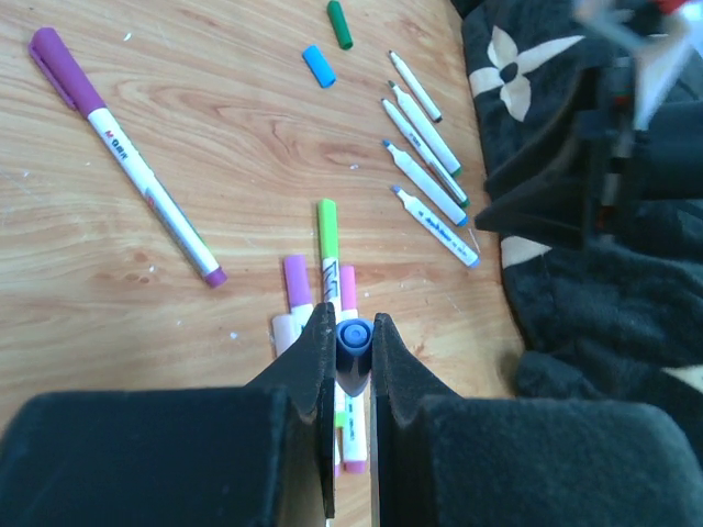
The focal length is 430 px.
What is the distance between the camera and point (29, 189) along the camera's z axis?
179 millimetres

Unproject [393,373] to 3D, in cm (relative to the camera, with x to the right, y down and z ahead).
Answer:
(0.7, 2.2, 8.9)

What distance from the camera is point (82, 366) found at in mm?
172

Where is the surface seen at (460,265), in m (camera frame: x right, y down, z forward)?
(0.093, -0.002, 0.390)

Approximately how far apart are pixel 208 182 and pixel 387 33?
301mm

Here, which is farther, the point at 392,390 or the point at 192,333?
the point at 192,333

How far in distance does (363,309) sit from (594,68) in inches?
8.07

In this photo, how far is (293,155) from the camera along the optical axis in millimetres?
292

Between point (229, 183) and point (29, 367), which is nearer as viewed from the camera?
point (29, 367)

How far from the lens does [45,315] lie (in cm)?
16.9

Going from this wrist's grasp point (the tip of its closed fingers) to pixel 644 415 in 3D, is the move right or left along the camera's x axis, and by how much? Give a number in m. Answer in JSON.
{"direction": "right", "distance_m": 0.024}

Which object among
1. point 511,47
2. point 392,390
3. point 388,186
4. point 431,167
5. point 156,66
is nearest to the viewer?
point 392,390

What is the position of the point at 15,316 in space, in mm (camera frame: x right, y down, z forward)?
(-132, 19, 163)

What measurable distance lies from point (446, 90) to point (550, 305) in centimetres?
27.0

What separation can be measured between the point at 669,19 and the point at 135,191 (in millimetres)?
261

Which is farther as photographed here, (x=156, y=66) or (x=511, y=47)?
(x=511, y=47)

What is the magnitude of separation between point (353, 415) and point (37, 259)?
0.536 ft

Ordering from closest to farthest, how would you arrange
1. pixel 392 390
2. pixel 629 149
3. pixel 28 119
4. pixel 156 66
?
pixel 392 390 < pixel 28 119 < pixel 629 149 < pixel 156 66

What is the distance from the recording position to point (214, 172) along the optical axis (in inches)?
9.62

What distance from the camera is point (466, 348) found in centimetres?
35.4

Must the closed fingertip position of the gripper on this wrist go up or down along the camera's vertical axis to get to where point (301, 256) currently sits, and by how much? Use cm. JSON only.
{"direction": "up", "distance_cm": 2.5}

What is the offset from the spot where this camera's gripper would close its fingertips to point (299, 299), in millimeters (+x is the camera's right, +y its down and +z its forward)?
(-33, 0, 95)

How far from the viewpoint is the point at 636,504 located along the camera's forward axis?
0.03 metres

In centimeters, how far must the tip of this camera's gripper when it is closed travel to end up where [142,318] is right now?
10.7

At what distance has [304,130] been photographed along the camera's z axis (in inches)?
12.09

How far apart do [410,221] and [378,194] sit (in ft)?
0.12

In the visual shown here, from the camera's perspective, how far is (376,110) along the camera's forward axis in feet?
1.24
